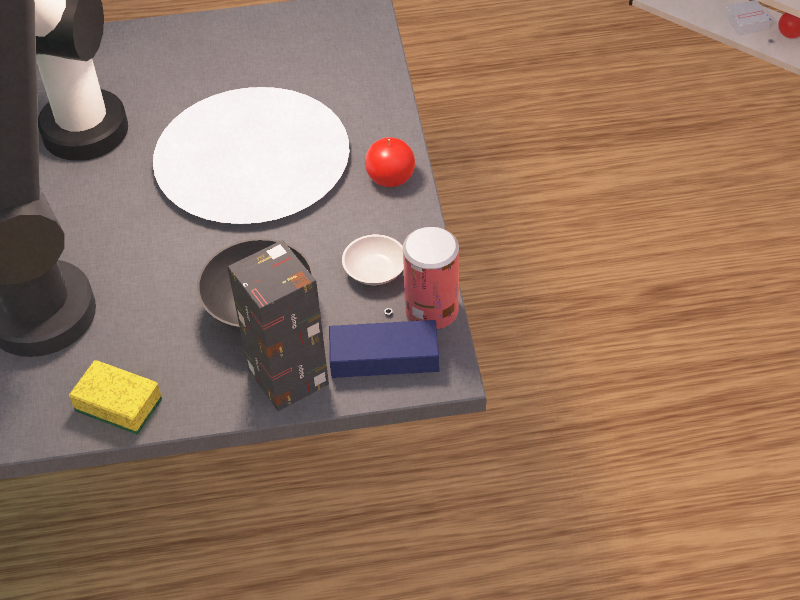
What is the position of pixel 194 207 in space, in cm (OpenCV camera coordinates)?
(-27.2, -12.2, 171.0)

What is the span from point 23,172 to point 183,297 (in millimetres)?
297

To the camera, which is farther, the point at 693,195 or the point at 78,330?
the point at 693,195

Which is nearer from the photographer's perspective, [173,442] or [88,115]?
[173,442]

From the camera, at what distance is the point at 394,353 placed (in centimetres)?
152.0

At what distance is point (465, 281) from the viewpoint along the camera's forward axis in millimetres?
2490

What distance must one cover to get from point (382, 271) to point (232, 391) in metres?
0.253

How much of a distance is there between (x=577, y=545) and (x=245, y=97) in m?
0.902

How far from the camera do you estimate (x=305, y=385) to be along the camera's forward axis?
1506 mm

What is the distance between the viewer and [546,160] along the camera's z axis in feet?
8.846

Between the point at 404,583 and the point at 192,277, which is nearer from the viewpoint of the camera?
the point at 192,277

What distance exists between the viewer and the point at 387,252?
165.6 centimetres

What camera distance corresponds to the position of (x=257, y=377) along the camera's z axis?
1523 millimetres

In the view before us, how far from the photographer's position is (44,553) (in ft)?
7.015

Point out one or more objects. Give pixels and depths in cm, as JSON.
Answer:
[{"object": "box", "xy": [280, 324], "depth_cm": 140.3}, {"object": "bowl", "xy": [373, 259], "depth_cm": 165.4}]

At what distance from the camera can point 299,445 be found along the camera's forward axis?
2.260m

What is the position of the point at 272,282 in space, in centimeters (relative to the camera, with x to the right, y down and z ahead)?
(-13.7, -1.9, 138.8)

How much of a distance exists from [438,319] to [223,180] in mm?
392
